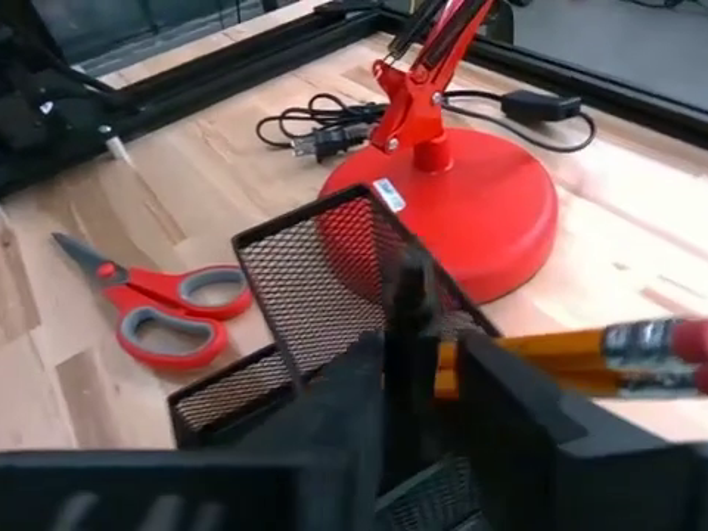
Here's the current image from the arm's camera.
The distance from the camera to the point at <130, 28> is 311.6 centimetres.
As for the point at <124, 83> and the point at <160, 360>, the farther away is the point at <124, 83>.
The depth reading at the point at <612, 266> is 25.9 centimetres.
